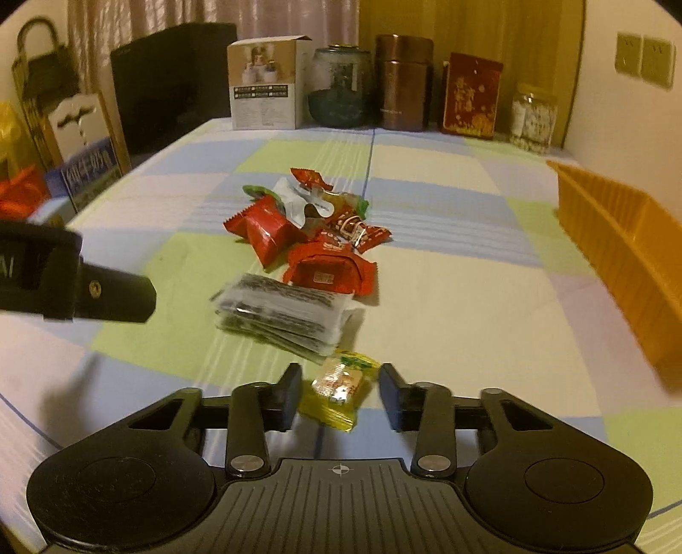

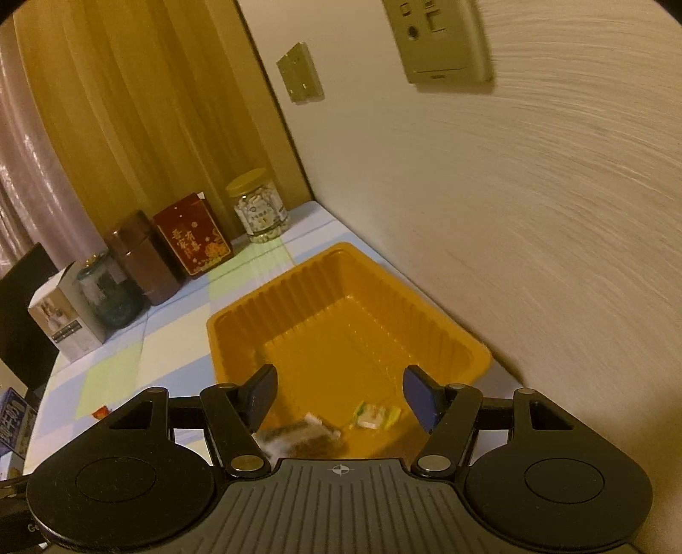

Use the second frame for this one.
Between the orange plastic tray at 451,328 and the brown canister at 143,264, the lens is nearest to the orange plastic tray.
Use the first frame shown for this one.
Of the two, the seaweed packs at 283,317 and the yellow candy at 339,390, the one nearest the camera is the yellow candy.
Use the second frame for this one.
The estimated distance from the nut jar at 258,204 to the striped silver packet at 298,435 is 19.3 inches.
